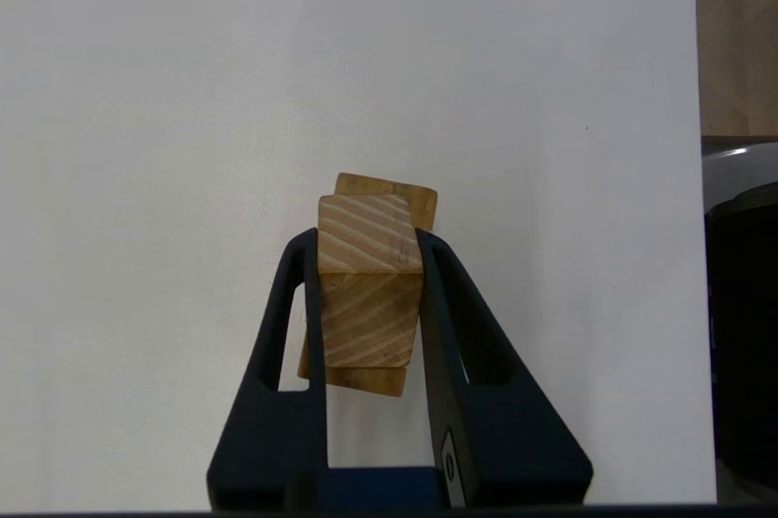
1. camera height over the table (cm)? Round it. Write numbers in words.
Seventeen centimetres.
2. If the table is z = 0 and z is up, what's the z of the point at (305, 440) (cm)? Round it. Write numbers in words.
Ten centimetres.
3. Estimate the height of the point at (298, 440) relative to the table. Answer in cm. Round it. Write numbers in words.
Ten centimetres.
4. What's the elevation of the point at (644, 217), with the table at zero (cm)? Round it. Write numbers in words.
Zero centimetres.
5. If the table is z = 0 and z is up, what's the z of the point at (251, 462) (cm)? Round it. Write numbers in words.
Ten centimetres.
